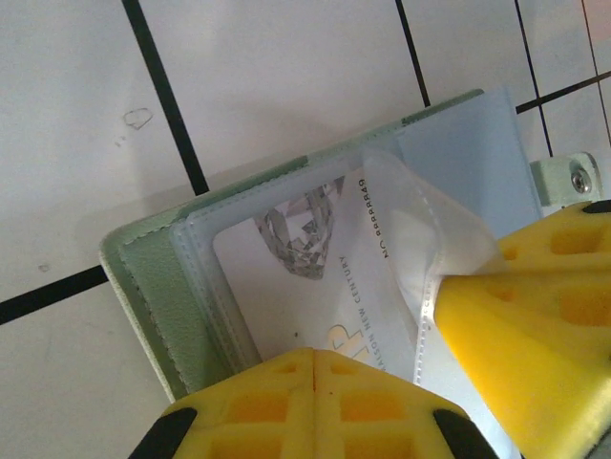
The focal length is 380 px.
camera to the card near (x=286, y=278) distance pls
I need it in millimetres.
94
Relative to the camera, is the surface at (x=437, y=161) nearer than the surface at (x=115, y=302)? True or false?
false
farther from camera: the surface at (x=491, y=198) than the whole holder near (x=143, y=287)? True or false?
true
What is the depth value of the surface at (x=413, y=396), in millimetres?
68
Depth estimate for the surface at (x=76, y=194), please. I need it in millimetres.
78
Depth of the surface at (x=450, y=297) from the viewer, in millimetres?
84
